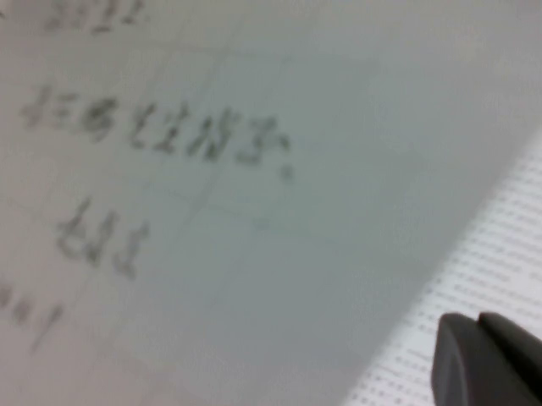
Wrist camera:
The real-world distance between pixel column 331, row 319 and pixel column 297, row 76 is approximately 12.7 centimeters.
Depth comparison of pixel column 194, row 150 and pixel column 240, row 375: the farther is pixel column 194, row 150.
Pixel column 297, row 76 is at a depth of 27.0 centimeters.
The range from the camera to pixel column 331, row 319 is 24.2 centimeters.
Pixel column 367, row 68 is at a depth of 25.9 centimeters.
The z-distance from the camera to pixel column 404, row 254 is 24.1 centimeters.
